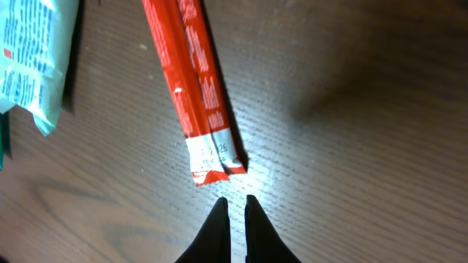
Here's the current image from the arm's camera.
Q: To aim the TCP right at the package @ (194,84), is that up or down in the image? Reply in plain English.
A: Aiming the end effector at the package @ (194,84) requires, in the camera image, a move up.
